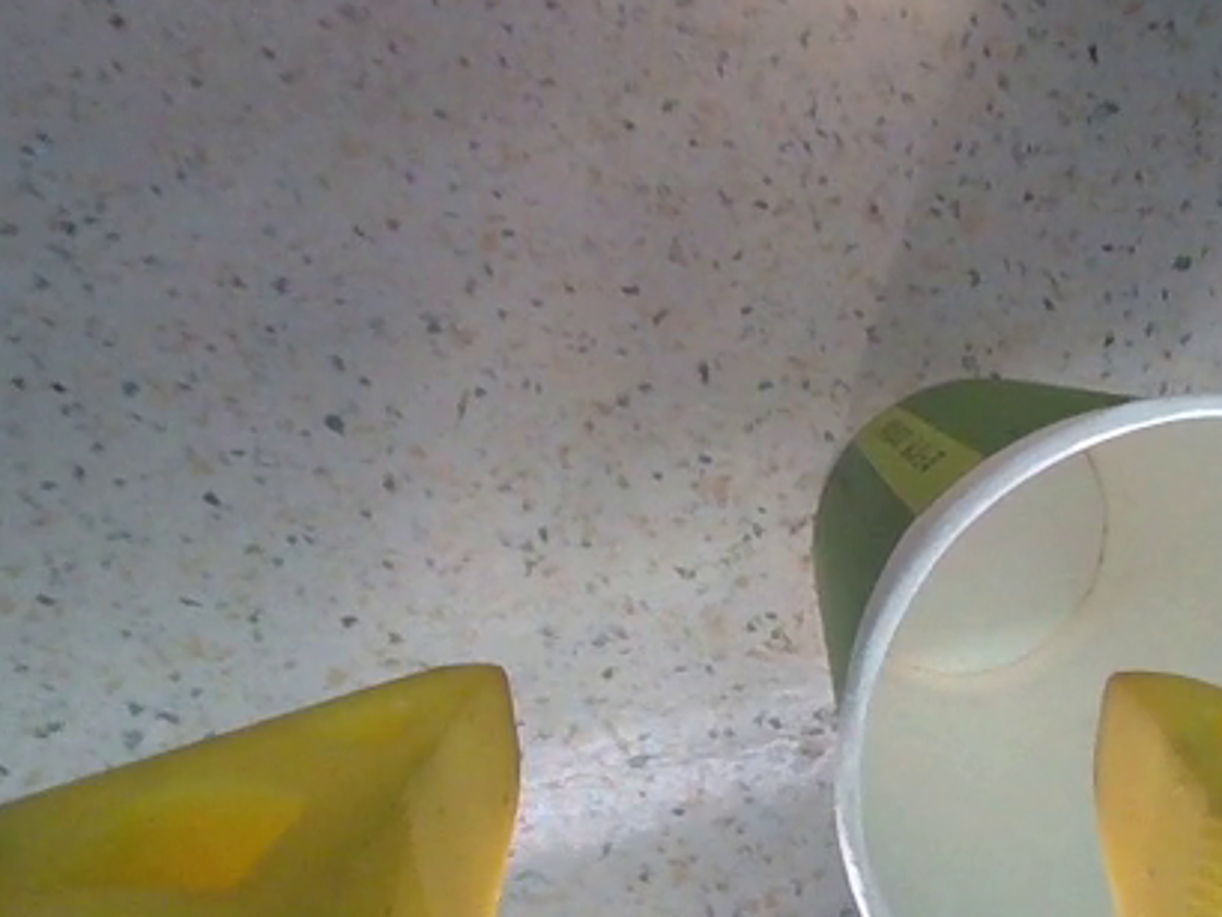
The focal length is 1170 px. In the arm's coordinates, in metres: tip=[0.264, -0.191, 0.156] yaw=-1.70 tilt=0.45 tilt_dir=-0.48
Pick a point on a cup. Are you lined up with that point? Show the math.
Cup: pixel (1023, 539)
Going straight down, the gripper lands at: (691, 437)
Gap right in the image ≈ 0.070 m
Gap up in the image ≈ -0.023 m
Image right, in the arm's axes = (cos(yaw), sin(yaw)) = (cos(-1.70), sin(-1.70)) = (-0.129, -0.992)
Image up, in the arm's axes = (-sin(yaw), cos(yaw)) = (0.992, -0.129)
Move = gap right × image right + gap up × image up = 0.070 × (-0.129, -0.992) + (-0.023) × (0.992, -0.129) = (-0.032, -0.066) m
Goal = tip + move = (0.264, -0.191) + (-0.032, -0.066) = (0.232, -0.257) m
Distance to move = √((-0.032)² + (-0.066)²) = 0.073 m
Lined up (within 0.02 m)? 0.073 ≥ 0.02, so no
